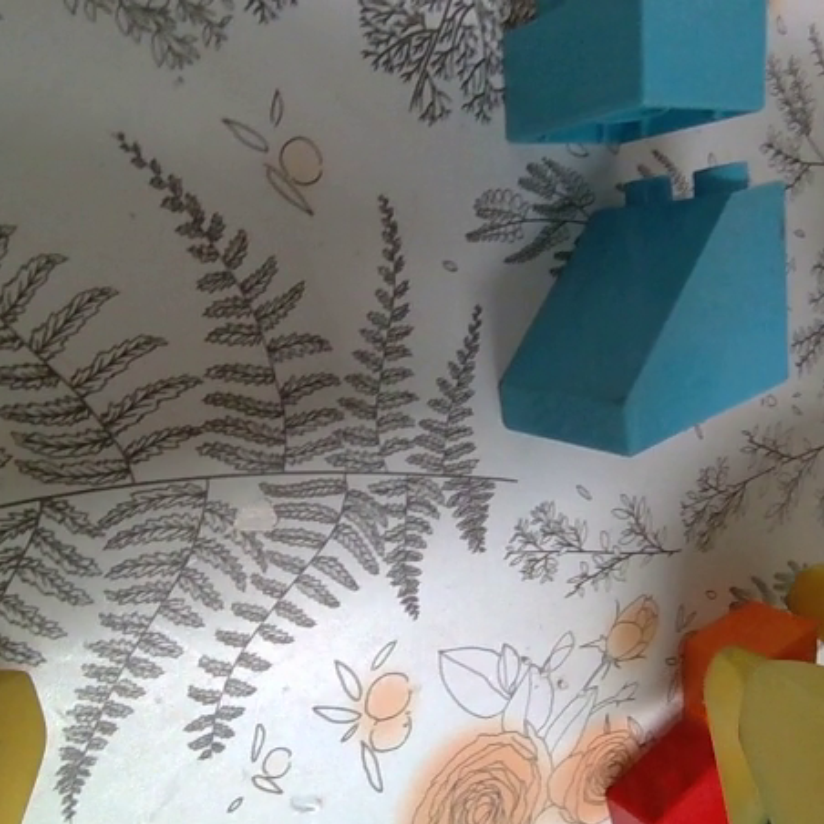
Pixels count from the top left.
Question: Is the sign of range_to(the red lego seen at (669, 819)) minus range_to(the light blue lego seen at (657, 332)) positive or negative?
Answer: positive

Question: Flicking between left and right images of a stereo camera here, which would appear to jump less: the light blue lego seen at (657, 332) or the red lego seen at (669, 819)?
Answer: the red lego

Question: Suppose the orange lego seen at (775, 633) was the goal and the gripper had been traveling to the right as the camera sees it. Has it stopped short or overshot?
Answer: stopped short

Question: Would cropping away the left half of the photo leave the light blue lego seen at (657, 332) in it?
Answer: yes

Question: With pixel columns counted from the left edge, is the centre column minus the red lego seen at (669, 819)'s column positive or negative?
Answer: negative

